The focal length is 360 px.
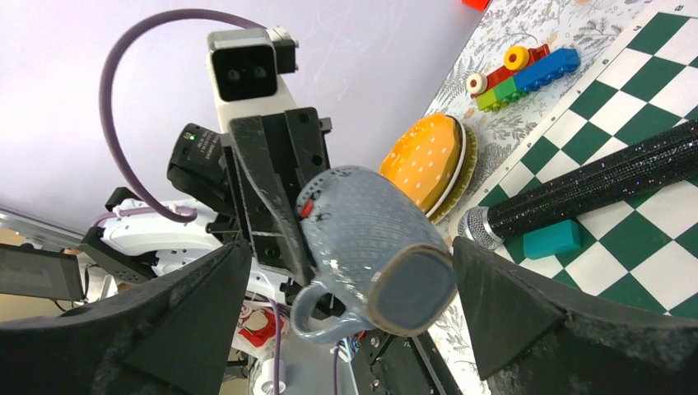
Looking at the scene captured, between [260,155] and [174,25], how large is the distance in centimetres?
57.9

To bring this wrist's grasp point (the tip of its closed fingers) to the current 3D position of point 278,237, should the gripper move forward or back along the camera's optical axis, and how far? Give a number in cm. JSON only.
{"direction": "forward", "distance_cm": 6.0}

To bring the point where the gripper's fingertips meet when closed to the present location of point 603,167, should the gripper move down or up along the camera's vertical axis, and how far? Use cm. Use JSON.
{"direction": "up", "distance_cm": 4.6}

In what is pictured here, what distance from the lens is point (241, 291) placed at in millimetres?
137

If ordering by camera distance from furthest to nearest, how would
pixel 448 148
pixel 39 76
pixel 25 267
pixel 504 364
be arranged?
1. pixel 25 267
2. pixel 39 76
3. pixel 448 148
4. pixel 504 364

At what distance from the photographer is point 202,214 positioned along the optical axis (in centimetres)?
40.7

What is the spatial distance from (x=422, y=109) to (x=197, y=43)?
0.479m

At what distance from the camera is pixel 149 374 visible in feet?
0.251

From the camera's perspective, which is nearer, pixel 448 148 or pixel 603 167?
pixel 603 167

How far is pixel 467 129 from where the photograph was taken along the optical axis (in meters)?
0.500

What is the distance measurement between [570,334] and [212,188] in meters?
0.300

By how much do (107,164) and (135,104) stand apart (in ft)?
0.467

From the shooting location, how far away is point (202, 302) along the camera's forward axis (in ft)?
0.336

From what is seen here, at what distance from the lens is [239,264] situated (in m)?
0.133

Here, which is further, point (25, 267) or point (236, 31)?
point (25, 267)

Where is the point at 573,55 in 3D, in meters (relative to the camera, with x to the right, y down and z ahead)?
(0.248, -0.164, 0.395)

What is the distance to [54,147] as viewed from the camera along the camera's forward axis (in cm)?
68.4

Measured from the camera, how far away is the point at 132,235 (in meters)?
0.443

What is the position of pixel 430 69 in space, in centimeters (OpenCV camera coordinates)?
(17.1, -28.8, 77.4)

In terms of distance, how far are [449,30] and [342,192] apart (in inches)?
27.76

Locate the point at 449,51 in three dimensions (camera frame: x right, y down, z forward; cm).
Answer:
(20.9, -32.5, 76.8)

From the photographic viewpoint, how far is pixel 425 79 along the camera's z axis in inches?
30.74

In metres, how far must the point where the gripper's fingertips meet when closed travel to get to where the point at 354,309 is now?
0.030

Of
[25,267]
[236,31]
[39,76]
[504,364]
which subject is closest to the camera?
[504,364]

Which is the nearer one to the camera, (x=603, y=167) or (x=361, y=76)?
(x=603, y=167)

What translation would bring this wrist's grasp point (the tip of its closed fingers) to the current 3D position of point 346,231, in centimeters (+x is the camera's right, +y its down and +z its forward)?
(-0.2, -0.5, 1.3)

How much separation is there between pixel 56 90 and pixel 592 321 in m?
0.857
